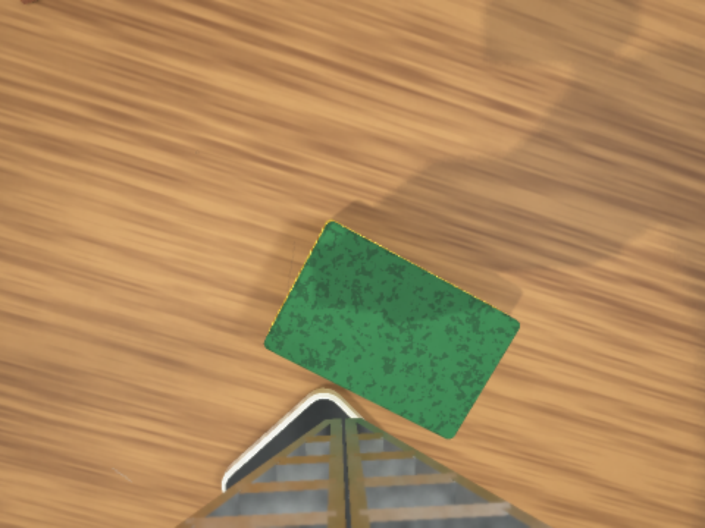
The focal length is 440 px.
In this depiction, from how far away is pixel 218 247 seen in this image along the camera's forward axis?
0.191 m

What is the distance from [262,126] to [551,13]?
13.1 centimetres

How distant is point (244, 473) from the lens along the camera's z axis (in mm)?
197

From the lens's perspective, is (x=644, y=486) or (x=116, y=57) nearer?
(x=116, y=57)

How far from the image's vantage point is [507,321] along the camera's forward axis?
0.575 ft

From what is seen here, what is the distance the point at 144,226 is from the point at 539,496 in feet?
0.745

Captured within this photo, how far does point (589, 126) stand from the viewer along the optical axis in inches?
7.70

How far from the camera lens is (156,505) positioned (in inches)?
8.08

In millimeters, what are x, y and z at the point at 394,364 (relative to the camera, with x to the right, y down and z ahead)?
(16, 40, 175)

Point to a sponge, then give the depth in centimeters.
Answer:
[389, 330], 17.2 centimeters

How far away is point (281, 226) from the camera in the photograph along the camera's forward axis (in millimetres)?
192

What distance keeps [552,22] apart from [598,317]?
13.2 centimetres

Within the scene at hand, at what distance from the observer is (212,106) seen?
0.183 meters

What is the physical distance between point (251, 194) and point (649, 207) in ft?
0.585

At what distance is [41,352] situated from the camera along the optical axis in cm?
19.2

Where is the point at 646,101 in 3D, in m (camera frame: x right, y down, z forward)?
(0.128, -0.071, 0.196)
